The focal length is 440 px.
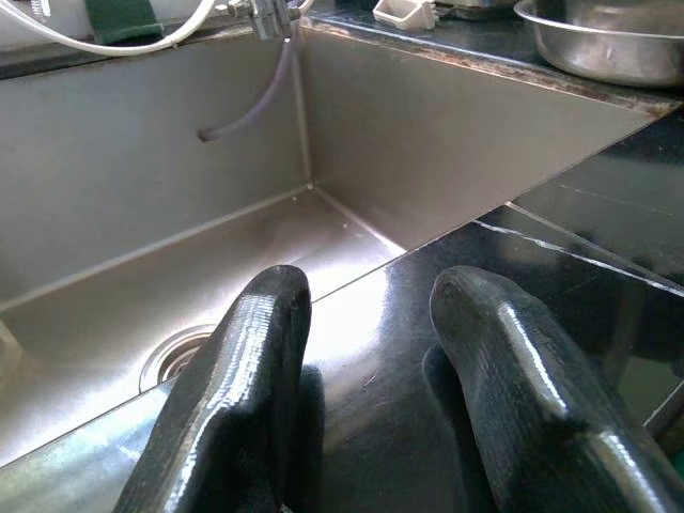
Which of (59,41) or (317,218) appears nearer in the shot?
(59,41)

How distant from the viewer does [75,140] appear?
436 mm

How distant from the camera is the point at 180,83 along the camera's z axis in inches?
18.40

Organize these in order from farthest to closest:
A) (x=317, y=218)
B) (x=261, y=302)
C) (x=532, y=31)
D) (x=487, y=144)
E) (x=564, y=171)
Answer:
(x=317, y=218) → (x=487, y=144) → (x=532, y=31) → (x=564, y=171) → (x=261, y=302)

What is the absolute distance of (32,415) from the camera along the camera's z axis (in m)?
0.377

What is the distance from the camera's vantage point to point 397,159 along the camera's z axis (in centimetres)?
45.0

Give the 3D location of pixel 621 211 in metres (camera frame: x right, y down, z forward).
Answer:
(0.088, -0.014, 0.135)

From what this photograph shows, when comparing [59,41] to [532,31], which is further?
[59,41]

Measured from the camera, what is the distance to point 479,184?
373 mm

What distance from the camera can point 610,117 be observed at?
0.267 metres

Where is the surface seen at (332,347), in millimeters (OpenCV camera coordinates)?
(-3, 22, 100)

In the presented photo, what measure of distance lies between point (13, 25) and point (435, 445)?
47.7 cm

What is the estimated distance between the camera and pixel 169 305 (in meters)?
0.475

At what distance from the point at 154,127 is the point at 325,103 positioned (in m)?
0.197

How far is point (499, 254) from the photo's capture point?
0.121 meters

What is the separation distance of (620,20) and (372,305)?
0.349 m

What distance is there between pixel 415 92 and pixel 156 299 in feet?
1.160

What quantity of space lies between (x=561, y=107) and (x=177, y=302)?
414mm

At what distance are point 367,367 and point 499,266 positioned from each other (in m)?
0.048

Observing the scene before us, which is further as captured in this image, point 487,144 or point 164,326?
point 164,326

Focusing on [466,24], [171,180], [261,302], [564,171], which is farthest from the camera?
[171,180]

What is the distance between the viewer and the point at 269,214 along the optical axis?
601mm

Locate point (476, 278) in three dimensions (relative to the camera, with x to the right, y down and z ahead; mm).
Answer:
(25, 4, 83)
